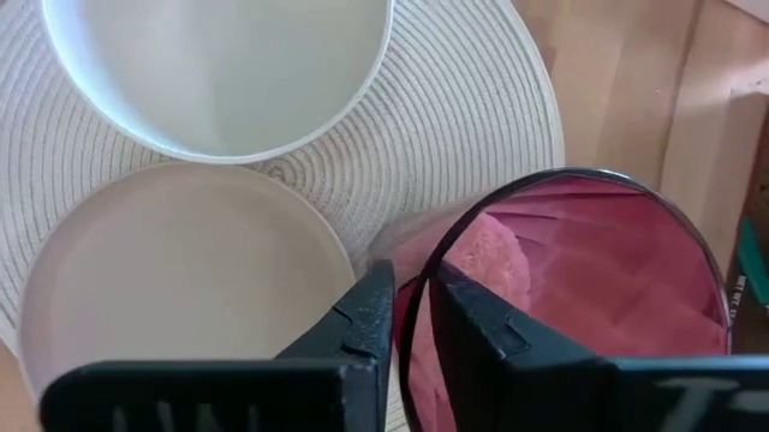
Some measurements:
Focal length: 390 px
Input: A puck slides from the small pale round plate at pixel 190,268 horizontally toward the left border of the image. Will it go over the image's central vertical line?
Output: no
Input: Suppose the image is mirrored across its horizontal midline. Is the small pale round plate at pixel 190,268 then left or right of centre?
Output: left
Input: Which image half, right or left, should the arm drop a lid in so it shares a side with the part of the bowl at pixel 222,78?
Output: left
